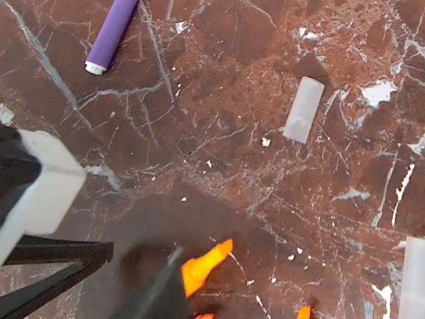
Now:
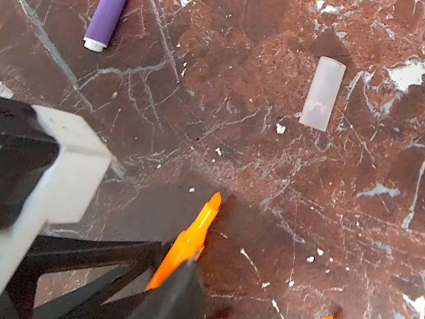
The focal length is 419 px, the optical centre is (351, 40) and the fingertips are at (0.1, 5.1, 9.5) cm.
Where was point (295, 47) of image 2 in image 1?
[280, 69]
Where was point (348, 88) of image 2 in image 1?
[326, 105]
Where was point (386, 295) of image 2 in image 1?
[357, 286]
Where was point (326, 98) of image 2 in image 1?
[307, 113]
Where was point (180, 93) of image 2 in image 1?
[174, 112]
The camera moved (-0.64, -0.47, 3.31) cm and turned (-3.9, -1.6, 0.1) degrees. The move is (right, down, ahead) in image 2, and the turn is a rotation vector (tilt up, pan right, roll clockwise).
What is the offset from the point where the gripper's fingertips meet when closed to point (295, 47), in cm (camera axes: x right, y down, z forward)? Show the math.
Match in image 1: (280, 69)
Lens distortion: small
With the camera's turn undone = (280, 69) rotated by (3.9, 1.6, -0.1) degrees = (292, 40)
Disparity in y = 40 - 47 = -7 px, too small to triangulate
Depth by eye: about 25.2 cm
Right of the camera = (x - centre x) * depth / focal length = (295 - 351) * 25.2 / 419 = -3.4 cm
Down from the camera = (y - centre y) * depth / focal length = (47 - 40) * 25.2 / 419 = 0.4 cm
Offset = (right, down, depth) - fingertips = (-3.4, 0.4, 25.2) - (0.1, 5.1, 9.5) = (-3.5, -4.7, 15.7) cm
Between the fingers? no
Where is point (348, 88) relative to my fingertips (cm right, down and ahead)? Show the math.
Match in image 1: (326, 105)
Lens distortion: small, but non-square pixels can throw off triangulation
Depth by eye: about 23.1 cm
Right of the camera: about -0.1 cm
Down from the camera: about 2.5 cm
Offset = (right, down, depth) - fingertips = (-0.1, 2.5, 23.1) - (0.1, 5.1, 9.5) = (-0.2, -2.6, 13.6) cm
Between the fingers? no
